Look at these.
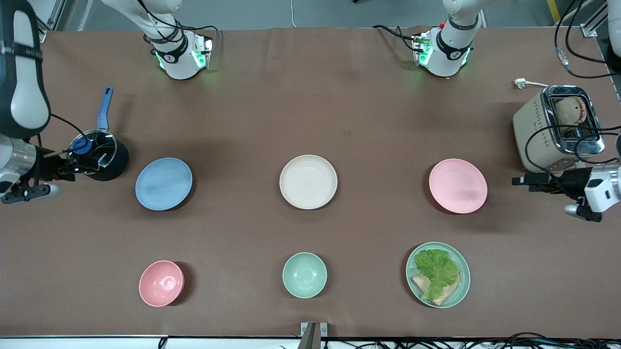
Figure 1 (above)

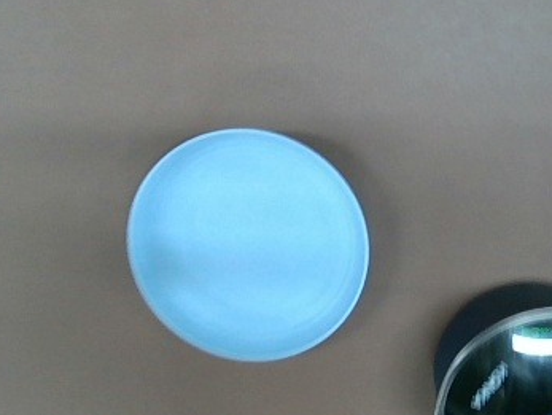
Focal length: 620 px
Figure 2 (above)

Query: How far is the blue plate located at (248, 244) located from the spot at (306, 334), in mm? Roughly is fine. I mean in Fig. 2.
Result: 92 mm
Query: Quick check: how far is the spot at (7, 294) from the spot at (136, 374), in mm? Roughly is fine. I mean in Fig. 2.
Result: 137 mm
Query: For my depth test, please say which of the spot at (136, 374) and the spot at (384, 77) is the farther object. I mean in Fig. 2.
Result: the spot at (136, 374)
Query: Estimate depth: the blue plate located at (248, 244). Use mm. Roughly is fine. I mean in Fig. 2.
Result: 524 mm
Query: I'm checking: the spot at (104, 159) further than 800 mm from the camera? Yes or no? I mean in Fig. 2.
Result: no
